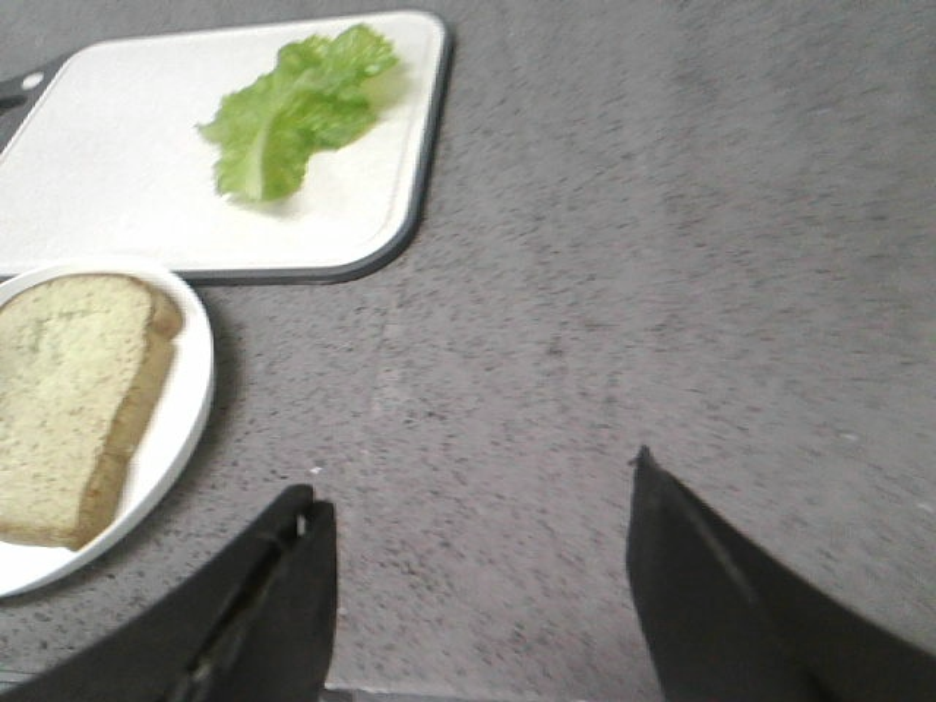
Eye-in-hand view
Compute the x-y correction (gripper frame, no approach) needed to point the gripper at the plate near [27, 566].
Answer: 0.190 m left, 0.130 m down
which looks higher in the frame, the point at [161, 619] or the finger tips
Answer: the finger tips
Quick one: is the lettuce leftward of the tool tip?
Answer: yes
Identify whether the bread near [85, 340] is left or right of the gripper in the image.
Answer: left
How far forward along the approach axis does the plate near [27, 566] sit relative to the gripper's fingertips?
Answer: 0.155 m
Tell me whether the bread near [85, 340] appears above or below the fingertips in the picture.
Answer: above
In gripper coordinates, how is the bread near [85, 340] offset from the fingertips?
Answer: 0.191 m left, 0.057 m down, 0.235 m forward
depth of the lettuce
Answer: 0.440 m
